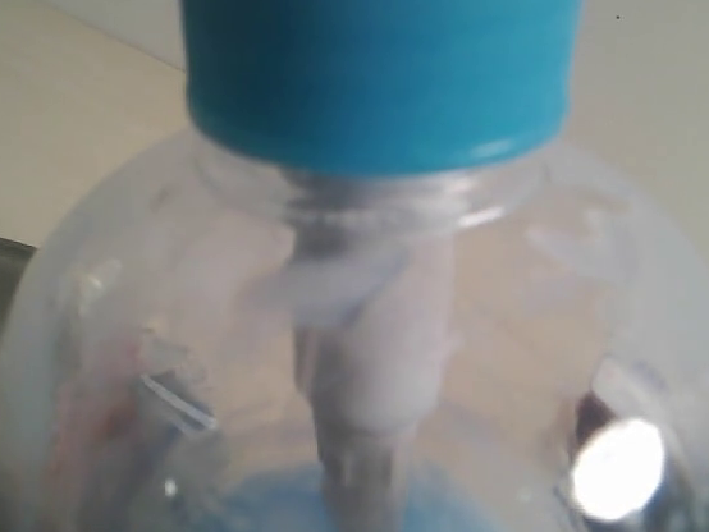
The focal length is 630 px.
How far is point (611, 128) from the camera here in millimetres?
437

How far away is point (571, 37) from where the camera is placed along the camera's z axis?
41.7 centimetres

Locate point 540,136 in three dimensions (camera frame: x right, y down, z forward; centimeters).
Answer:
(13.2, -9.2, 44.9)

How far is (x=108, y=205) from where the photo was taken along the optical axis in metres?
0.359

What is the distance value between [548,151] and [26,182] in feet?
1.123

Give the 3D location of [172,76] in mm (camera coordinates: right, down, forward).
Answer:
(-150, -156, 517)

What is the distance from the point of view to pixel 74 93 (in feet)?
1.474

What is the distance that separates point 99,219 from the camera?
1.138ft

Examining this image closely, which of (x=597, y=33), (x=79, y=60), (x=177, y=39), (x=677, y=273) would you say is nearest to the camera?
(x=597, y=33)

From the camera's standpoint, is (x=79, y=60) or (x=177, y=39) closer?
(x=79, y=60)

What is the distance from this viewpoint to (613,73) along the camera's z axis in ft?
1.376

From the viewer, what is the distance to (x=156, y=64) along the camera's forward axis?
1.719 ft

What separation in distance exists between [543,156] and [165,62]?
0.322m

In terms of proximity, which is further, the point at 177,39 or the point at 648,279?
the point at 177,39

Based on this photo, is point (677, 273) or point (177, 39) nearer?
point (677, 273)

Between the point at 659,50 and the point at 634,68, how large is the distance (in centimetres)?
1.8

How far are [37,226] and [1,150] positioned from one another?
0.077 meters

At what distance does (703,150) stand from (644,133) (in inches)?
1.47

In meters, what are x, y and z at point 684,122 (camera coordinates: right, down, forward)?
(0.215, -0.094, 0.416)

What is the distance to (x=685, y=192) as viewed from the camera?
436 millimetres

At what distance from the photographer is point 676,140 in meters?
0.423

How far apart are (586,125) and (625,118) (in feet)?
0.081

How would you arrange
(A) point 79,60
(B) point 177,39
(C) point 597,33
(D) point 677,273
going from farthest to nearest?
1. (B) point 177,39
2. (A) point 79,60
3. (D) point 677,273
4. (C) point 597,33
